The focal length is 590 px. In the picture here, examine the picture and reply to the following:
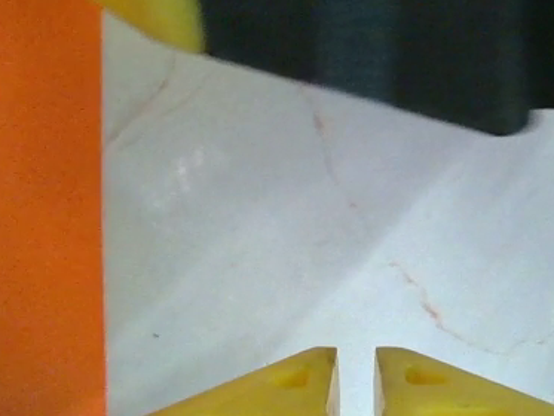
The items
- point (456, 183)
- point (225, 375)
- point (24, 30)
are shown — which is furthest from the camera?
point (456, 183)

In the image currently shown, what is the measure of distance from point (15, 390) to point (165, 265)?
0.029 meters

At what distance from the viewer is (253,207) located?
11.7 centimetres

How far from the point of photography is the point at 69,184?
0.305ft

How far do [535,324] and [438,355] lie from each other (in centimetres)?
6.6

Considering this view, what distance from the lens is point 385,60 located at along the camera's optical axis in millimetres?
53

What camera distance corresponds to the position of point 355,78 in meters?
0.055

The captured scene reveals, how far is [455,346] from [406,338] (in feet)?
0.096

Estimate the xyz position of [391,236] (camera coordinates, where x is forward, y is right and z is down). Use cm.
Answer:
(14.7, 2.9, 0.7)

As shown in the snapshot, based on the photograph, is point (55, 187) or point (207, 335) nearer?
point (55, 187)

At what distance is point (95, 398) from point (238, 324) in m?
0.030

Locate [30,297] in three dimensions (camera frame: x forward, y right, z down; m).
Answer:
(0.094, -0.037, 0.013)

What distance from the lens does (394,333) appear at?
6.28 inches

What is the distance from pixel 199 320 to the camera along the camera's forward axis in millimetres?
117

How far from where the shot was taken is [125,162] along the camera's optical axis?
9.8 centimetres

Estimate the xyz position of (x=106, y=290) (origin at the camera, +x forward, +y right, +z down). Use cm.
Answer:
(10.2, -2.8, 1.3)

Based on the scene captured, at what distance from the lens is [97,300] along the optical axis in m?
0.101

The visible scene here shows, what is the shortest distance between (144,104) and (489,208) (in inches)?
4.62

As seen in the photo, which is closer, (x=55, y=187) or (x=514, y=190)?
(x=55, y=187)

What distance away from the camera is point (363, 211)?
0.138 meters

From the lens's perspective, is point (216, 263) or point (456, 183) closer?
point (216, 263)

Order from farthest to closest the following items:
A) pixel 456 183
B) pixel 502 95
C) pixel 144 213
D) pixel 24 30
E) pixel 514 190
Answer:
pixel 514 190
pixel 456 183
pixel 144 213
pixel 24 30
pixel 502 95

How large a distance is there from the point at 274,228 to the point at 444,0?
0.256ft
